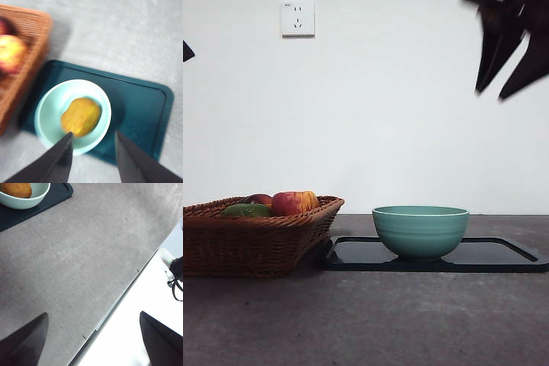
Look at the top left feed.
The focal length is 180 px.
the small orange-brown fruit at (81,116) distance along gripper axis: 14.7 centimetres
L/R offset from the jaws to the small orange-brown fruit at (81,116): Left 2.0 centimetres
